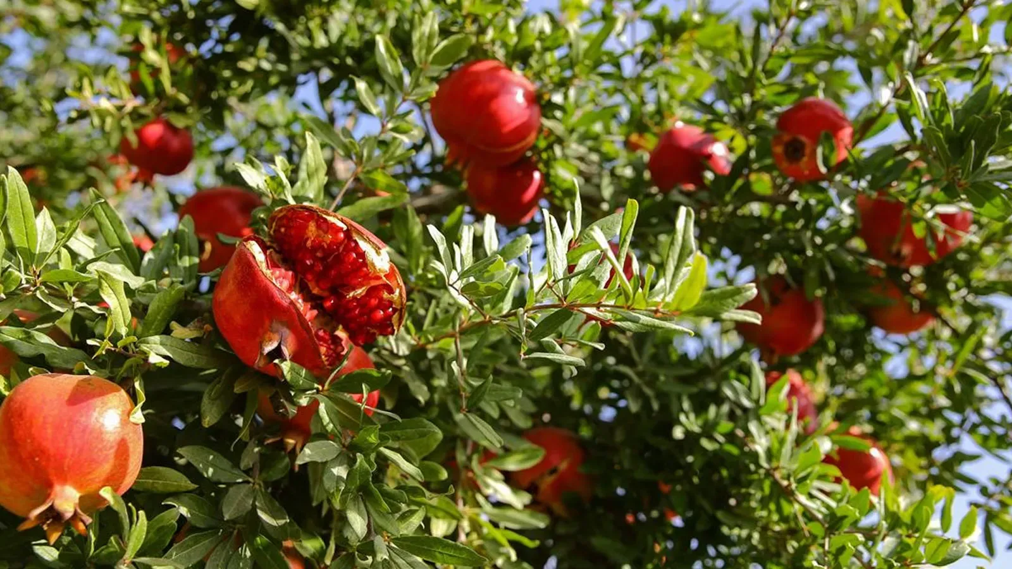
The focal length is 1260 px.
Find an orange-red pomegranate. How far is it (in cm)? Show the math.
Position in the image: (308, 291)
Edges: (215, 317), (394, 266)
Apparent size = sqrt((394 - 215)^2 + (317 - 266)^2) = 186 px
Actual size ≈ 11.1 cm
Depth = focal length * actual size / apparent size = 1260 * 11.1 / 186 = 75.2 cm
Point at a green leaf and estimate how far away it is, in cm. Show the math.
Position in the image: (439, 550)
Edges: (392, 540), (487, 561)
Apparent size = sqrt((487 - 392)^2 + (561 - 540)^2) = 97 px
Actual size ≈ 5.5 cm
Depth = focal length * actual size / apparent size = 1260 * 5.5 / 97 = 71.4 cm
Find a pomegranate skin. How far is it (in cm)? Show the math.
Position in the image: (900, 234)
Edges: (861, 224), (961, 242)
Apparent size = sqrt((961 - 861)^2 + (242 - 224)^2) = 102 px
Actual size ≈ 8.0 cm
Depth = focal length * actual size / apparent size = 1260 * 8.0 / 102 = 98.8 cm
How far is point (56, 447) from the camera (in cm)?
62.6
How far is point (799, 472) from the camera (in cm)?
87.7
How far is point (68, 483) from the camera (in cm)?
62.8
